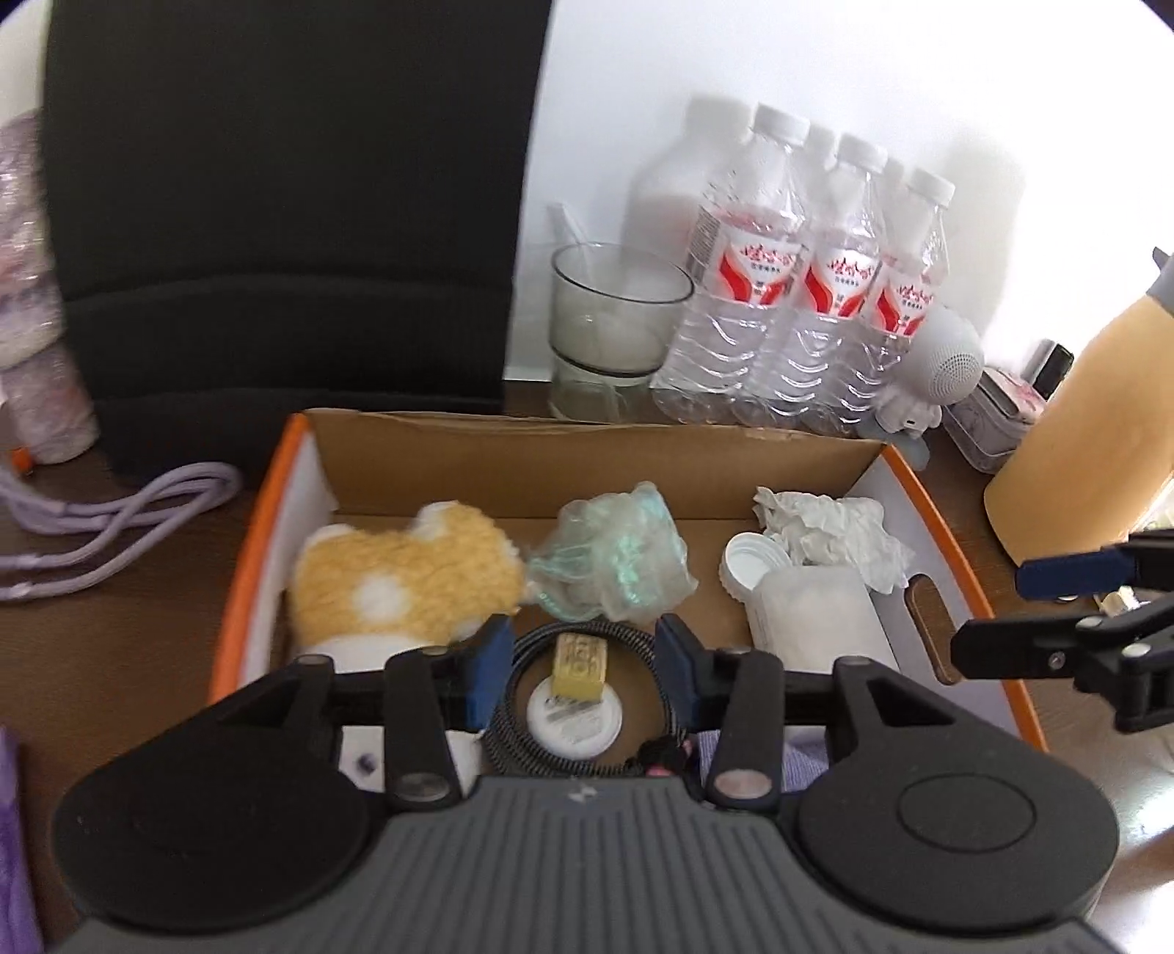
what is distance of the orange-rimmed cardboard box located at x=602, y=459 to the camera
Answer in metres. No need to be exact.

Around 0.28 m.

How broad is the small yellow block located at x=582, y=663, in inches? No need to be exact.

Around 1 in.

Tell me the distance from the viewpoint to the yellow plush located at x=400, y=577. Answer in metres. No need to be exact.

Around 0.20 m.

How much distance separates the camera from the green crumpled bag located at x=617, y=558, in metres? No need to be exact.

Around 0.23 m.

